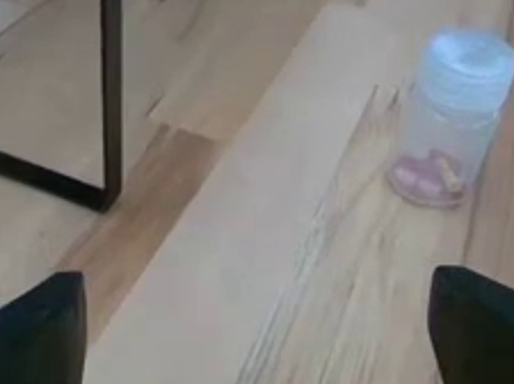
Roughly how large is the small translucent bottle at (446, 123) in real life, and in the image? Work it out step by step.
Actual size ≈ 6.8 cm
Edges: (419, 201), (480, 32)
Apparent size = √((480 − 419)² + (201 − 32)²) = 180 px
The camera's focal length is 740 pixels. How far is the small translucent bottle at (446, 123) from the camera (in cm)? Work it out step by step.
Depth = focal length × actual size ÷ apparent size = 740 × 6.8 ÷ 180 = 28.0 cm
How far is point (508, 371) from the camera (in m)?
0.08
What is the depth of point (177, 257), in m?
0.26
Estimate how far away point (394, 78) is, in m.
0.36
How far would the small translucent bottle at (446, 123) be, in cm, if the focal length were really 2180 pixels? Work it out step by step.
Depth = focal length × actual size ÷ apparent size = 2180 × 6.8 ÷ 180 = 82.4 cm
